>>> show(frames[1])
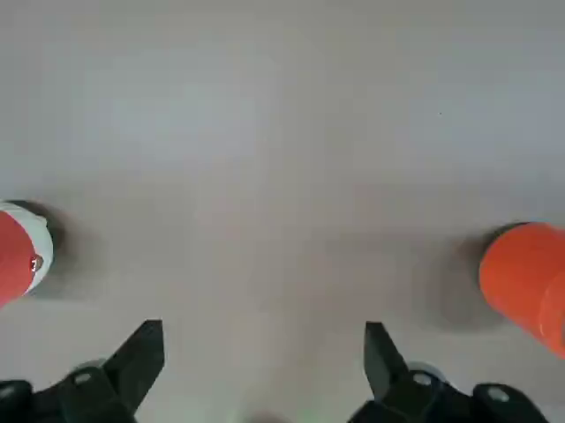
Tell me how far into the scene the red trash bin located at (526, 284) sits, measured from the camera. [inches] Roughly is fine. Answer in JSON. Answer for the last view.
{"value_in": 20}
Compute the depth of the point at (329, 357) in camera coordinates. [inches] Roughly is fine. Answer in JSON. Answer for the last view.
{"value_in": 27}
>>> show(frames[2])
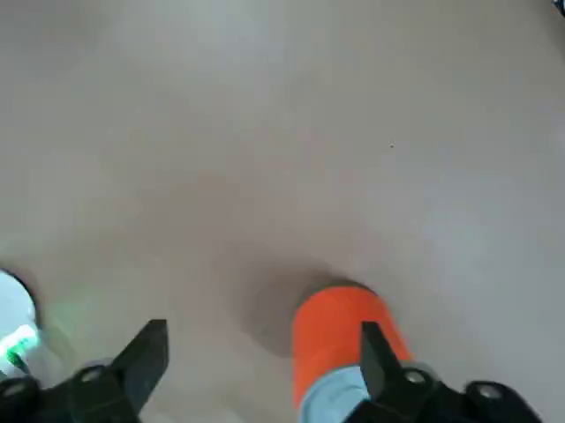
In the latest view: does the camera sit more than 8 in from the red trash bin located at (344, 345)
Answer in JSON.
{"value": true}
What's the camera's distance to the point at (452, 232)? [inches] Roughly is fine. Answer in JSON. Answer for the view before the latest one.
{"value_in": 25}
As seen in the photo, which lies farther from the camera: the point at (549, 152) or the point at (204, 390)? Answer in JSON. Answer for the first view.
{"value": "point at (204, 390)"}
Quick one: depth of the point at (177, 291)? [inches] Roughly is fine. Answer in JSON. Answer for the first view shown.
{"value_in": 26}
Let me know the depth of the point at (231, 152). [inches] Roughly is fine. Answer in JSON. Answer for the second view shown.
{"value_in": 22}
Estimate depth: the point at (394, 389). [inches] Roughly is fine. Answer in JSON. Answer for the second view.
{"value_in": 4}
